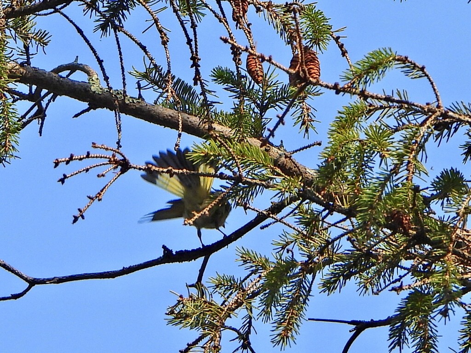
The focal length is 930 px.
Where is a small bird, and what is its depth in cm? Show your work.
Pixel: (187, 191)
Edge pixels: (154, 156), (222, 233)
Apparent size = sqrt((222 - 154)**2 + (233 - 156)**2) = 103 px
Actual size ~ 12.4 cm
Distance from the camera = focal length * actual size / apparent size = 930 * 12.4 / 103 = 112.0 cm
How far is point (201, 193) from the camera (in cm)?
111.3
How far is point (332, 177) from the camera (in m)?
0.645
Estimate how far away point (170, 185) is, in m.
1.144
